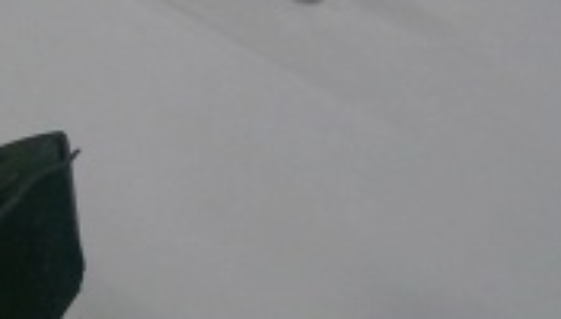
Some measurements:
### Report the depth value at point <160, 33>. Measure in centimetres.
approximately 23.3 cm

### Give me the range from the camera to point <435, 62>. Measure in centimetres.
approximately 25.1 cm

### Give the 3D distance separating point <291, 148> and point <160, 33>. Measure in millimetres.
approximately 64 mm

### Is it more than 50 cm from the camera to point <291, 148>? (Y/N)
N

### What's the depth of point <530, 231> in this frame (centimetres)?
approximately 19.9 cm

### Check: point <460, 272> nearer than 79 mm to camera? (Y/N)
N

